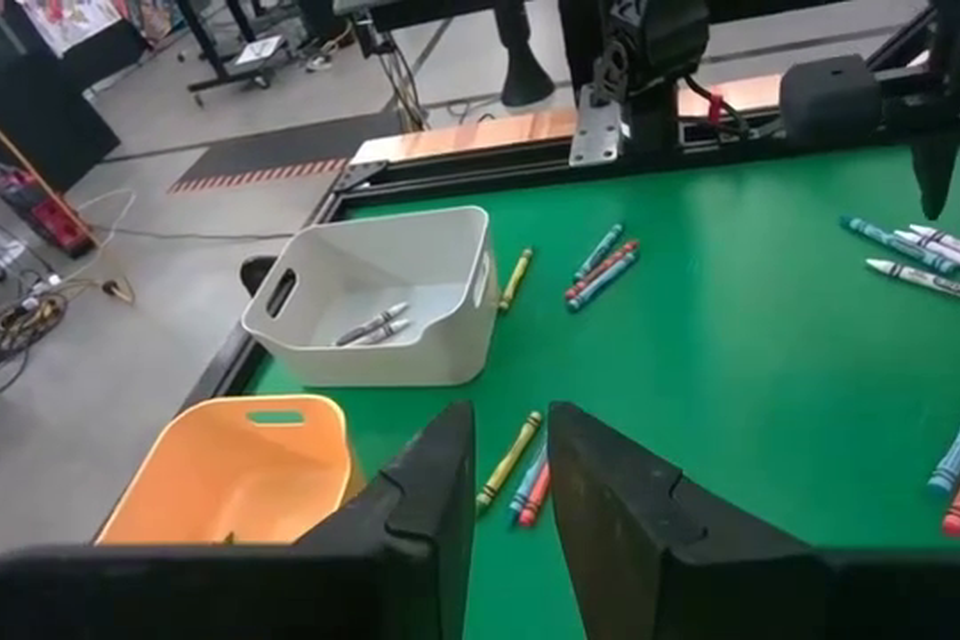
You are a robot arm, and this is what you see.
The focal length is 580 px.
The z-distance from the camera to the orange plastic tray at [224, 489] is 434 mm.
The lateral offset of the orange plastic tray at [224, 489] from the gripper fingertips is 189 mm to the left.
